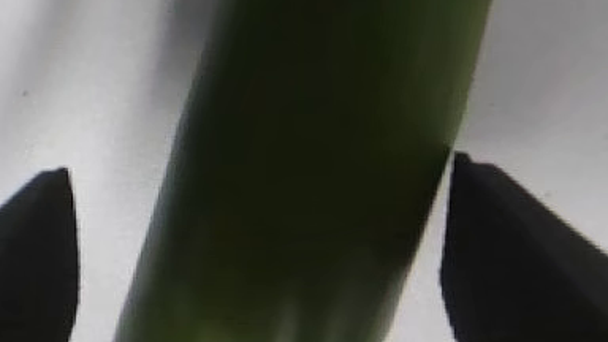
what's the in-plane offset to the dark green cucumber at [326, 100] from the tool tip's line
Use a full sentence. To aim the arm at the dark green cucumber at [326, 100], jog it 9 mm right and 22 mm up.
